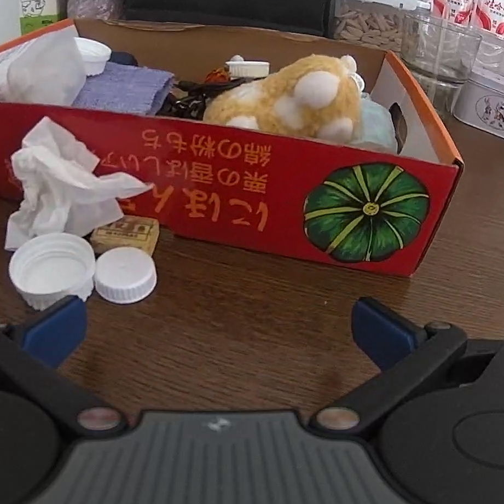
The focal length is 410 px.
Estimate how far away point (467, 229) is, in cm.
24.1
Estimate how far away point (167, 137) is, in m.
0.18
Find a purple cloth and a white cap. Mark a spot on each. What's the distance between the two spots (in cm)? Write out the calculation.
Purple cloth: at (123, 88), depth ~ 26.1 cm
White cap: at (126, 276), depth ~ 18.1 cm
Difference across the image ~ 11.3 cm
Depth difference = 26.1 - 18.1 = 8.0 cm
Total distance = sqrt(difference across the image**2 + depth difference**2) = sqrt(11.3**2 + 8.0**2) = 13.8 cm
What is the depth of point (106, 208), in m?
0.20
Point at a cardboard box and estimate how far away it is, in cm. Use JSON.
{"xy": [305, 199], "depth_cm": 18.5}
